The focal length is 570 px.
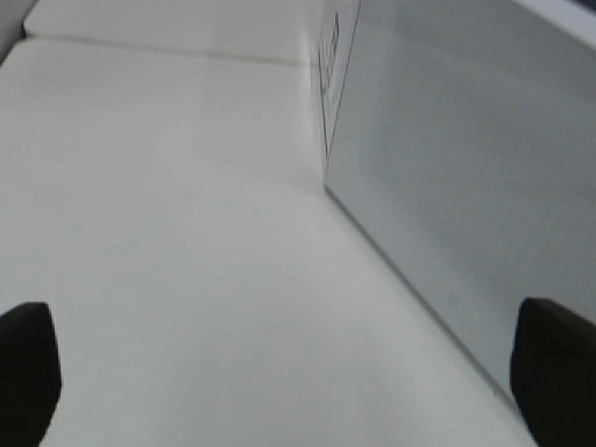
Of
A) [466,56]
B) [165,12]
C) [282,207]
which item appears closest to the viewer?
[466,56]

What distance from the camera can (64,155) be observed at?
1.662 ft

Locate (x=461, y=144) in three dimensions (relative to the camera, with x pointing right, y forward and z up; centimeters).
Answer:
(10.5, 36.9, 5.1)

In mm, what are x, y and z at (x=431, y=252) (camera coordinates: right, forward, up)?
(96, 417, -20)

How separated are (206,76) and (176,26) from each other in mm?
124

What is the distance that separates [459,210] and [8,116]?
419 millimetres

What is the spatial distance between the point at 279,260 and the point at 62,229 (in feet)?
0.559

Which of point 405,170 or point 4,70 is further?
point 4,70

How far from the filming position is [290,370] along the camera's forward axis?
0.381 meters

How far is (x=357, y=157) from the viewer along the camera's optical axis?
46.4 cm

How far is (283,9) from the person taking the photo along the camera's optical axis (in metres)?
0.748

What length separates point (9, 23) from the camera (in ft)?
2.067

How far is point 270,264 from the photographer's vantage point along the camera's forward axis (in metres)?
0.442

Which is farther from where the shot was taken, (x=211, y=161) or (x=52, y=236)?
(x=211, y=161)

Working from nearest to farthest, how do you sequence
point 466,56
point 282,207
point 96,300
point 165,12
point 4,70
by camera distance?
point 466,56, point 96,300, point 282,207, point 4,70, point 165,12

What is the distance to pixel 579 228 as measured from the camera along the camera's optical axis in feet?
1.010

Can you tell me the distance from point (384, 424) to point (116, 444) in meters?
0.159

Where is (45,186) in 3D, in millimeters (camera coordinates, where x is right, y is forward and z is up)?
(-210, 477, 31)

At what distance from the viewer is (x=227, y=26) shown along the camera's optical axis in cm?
70.6

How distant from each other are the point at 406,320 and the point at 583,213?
153mm

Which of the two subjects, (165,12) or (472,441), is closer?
(472,441)

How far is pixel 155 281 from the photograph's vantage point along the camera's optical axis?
16.51 inches

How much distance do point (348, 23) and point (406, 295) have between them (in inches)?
8.74
